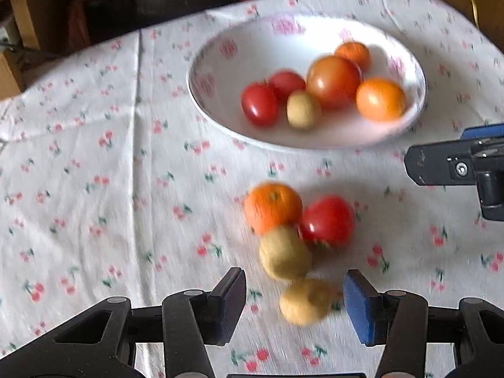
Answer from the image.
What's nearer the camera in this picture, the tomato or the low table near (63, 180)? Answer in JSON. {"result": "tomato"}
how wide the tan fruit is in cm? Answer in JSON. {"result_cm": 2.6}
Tell me the width of the tomato in the real world. (in cm) Answer in JSON. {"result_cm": 2.9}
Out of the tan fruit and the white bowl, which one is the farther away? Answer in JSON. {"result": "white bowl"}
